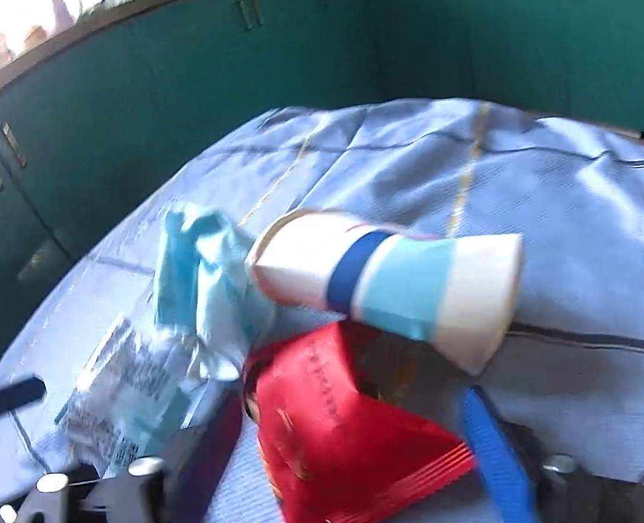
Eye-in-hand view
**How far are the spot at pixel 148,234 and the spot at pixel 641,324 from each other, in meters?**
0.361 metres

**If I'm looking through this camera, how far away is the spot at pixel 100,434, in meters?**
0.129 metres

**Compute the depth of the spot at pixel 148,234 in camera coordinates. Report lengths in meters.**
0.304 metres

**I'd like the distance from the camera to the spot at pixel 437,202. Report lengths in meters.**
0.216 metres

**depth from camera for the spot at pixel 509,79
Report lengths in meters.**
1.220 metres

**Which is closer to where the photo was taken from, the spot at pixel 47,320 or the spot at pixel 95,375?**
The spot at pixel 95,375

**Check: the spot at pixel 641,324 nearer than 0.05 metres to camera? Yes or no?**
No

